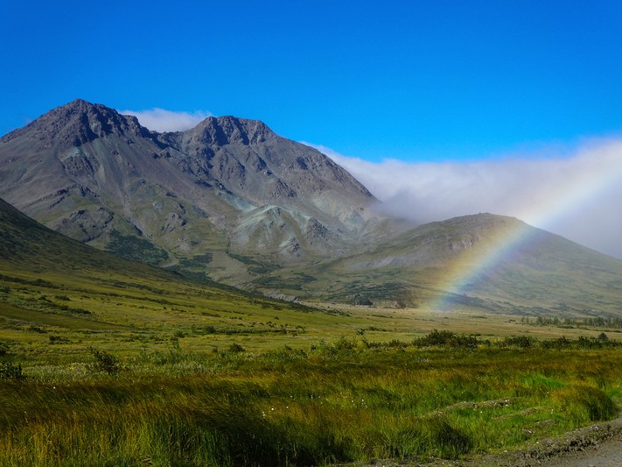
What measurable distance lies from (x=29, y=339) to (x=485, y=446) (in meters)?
55.0

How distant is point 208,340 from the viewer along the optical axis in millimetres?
64124

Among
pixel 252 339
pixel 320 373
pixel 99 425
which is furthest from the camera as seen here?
pixel 252 339

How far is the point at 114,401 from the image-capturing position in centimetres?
1183

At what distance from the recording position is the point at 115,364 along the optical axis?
25925 mm

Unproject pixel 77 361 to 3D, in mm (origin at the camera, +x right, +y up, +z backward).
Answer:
(-15441, -8465, -31642)

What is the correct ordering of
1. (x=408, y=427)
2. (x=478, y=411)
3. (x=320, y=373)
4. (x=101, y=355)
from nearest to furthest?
1. (x=408, y=427)
2. (x=478, y=411)
3. (x=320, y=373)
4. (x=101, y=355)

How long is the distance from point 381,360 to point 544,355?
14.9 meters

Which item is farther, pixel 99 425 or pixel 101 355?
pixel 101 355

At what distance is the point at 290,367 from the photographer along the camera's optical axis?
23.5m

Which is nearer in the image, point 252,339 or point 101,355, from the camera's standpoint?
point 101,355

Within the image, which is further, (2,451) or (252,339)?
(252,339)

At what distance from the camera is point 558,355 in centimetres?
3821

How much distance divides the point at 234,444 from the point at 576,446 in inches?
303

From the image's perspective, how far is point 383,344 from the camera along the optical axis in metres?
53.2

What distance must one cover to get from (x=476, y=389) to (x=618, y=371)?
38.4ft

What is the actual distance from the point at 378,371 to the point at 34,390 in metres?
13.6

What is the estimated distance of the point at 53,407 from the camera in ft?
34.8

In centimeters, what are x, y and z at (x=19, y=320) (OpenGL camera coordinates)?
(-4494, -1341, -7392)

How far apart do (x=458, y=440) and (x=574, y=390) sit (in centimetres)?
747

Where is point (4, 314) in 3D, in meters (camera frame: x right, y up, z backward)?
(-48.00, -12.80, -75.13)

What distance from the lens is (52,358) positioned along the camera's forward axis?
34.4 m

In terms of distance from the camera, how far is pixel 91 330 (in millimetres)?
70800
